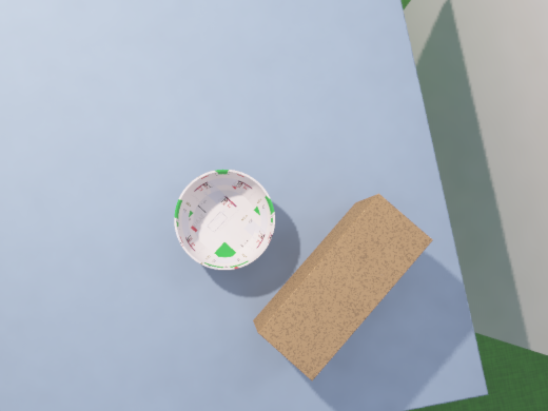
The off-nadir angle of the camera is 7°.
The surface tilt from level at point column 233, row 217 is 0°.
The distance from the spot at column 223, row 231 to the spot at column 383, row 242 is 23.1 centimeters.
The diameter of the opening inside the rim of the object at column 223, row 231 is 13.3 centimeters.
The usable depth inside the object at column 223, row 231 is 4.8 centimeters.
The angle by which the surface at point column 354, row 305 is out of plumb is 90°.
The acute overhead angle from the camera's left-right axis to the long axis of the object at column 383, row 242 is 49°.
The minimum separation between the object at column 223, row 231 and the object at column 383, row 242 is 5.7 centimeters.
